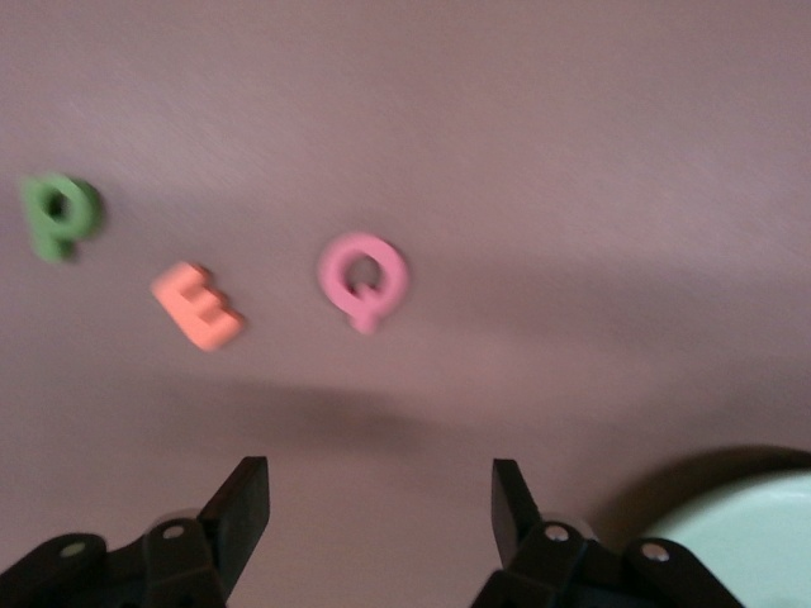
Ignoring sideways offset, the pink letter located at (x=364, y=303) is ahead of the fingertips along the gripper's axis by 4.1 centimeters.
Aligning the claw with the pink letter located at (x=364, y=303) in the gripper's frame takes 0.8 centimeters left and 6.1 centimeters up.
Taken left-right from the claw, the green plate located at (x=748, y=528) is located 16.5 centimeters right.
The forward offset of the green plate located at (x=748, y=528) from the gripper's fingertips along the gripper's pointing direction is 5.5 centimeters.
